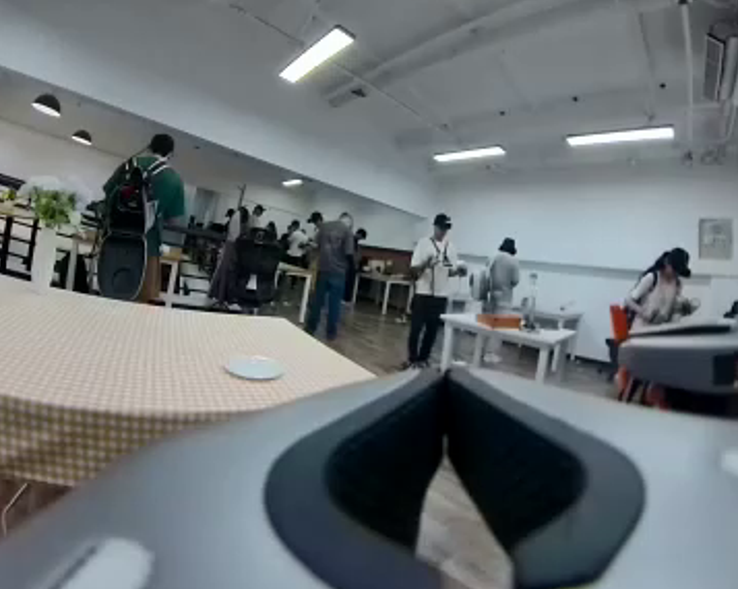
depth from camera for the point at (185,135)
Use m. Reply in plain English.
It's about 3.51 meters away.

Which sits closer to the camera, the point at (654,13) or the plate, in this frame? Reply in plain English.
Should be the plate.

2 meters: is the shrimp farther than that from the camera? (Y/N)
I can't see the shrimp here.

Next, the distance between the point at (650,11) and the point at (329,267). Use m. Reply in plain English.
It comes to 4.24 meters.

